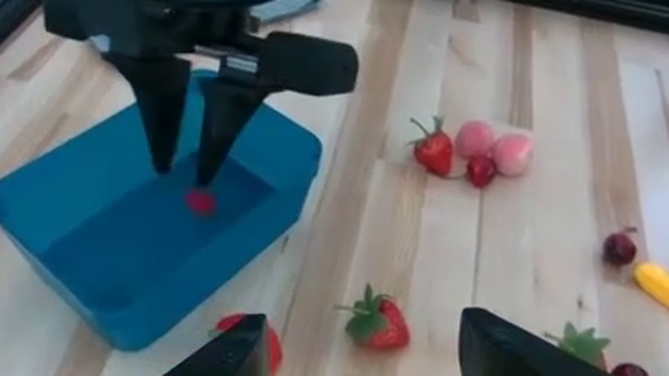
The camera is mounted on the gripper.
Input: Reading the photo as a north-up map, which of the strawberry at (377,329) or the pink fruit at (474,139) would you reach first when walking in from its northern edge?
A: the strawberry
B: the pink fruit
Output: B
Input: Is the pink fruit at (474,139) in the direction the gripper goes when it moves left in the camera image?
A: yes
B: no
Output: B
